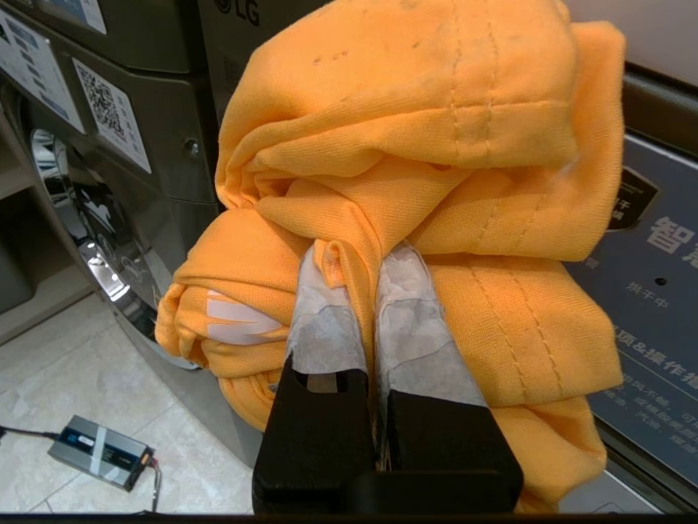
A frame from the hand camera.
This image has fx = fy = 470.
the spot at (695, 79) camera distance (cm): 10.9
farthest of the spot at (128, 306) and the spot at (162, 76): spot at (128, 306)
Euclidean distance the spot at (128, 306) to the spot at (162, 76) (cm): 67.1
estimated depth of the spot at (217, 479) (cm): 109.8
